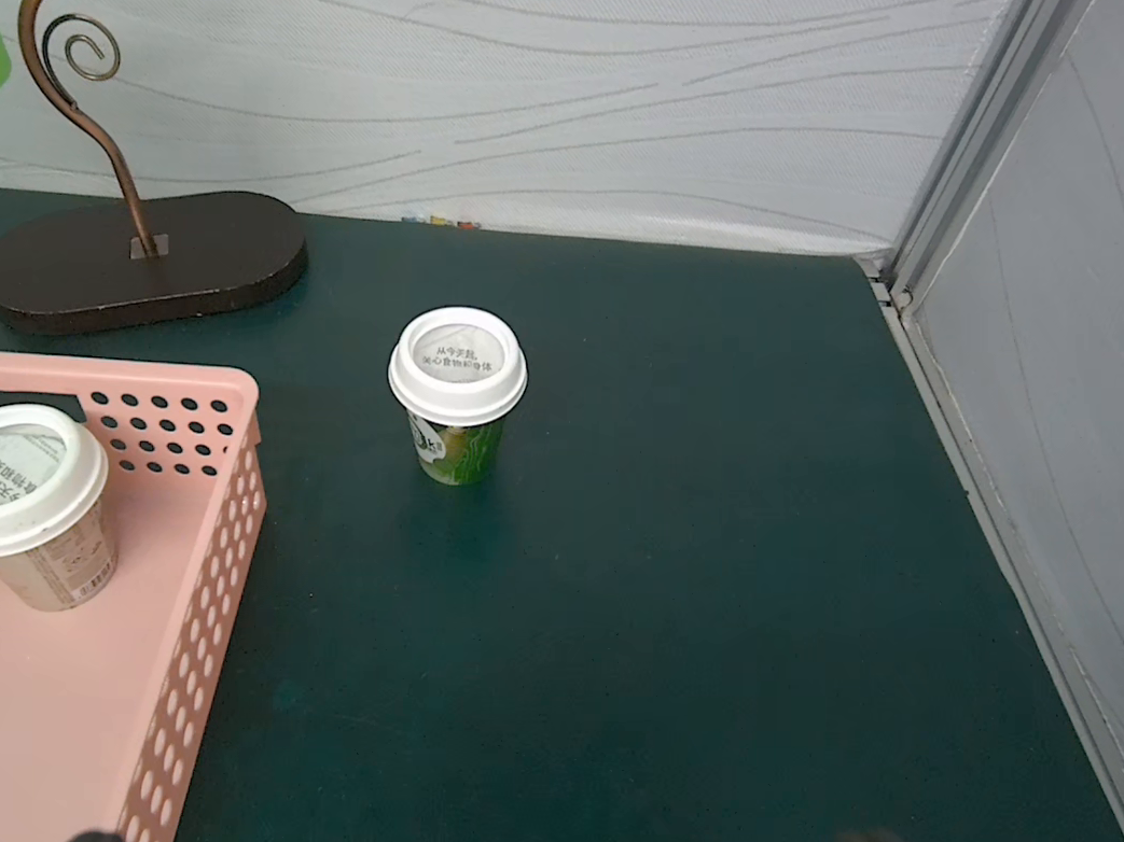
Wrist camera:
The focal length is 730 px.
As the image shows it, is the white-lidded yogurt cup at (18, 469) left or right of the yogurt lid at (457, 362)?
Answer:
left
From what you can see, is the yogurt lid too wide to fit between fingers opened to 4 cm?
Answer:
yes
